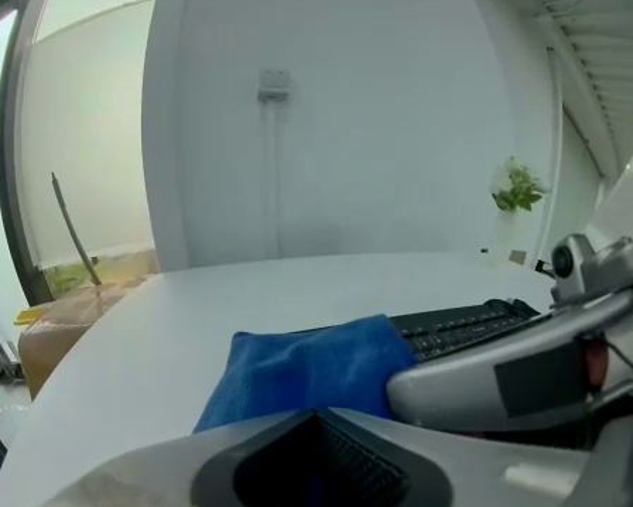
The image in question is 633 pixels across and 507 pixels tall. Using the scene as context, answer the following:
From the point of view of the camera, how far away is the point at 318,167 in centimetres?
65.8

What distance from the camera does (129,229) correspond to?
30.74 inches

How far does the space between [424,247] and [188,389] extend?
36.17 inches

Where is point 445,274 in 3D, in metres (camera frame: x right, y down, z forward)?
(0.316, 0.041, 0.478)

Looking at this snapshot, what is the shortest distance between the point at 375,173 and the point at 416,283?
1.446 ft

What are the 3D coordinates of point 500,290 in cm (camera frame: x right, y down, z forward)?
(41.4, 6.2, 39.0)

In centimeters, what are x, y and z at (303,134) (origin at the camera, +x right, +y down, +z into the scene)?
(-3.8, -35.7, 62.1)

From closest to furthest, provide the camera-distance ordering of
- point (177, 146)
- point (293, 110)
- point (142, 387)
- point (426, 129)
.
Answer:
1. point (142, 387)
2. point (177, 146)
3. point (293, 110)
4. point (426, 129)

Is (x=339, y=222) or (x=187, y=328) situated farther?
(x=339, y=222)

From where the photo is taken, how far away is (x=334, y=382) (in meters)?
0.10

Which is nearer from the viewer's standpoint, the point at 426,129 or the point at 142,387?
the point at 142,387

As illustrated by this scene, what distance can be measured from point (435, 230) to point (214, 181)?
840 mm

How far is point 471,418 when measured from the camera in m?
0.05

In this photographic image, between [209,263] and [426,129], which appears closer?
[209,263]

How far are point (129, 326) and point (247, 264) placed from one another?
0.32 meters

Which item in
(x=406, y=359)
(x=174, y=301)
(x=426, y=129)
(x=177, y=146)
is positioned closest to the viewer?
(x=406, y=359)

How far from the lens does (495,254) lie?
0.55m

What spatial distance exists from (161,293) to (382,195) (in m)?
0.71

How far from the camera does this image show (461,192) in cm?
84.3

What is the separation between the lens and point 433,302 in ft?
1.11

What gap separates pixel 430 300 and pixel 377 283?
0.11m

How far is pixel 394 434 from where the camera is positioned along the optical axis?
0.200 ft

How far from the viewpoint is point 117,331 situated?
234 mm
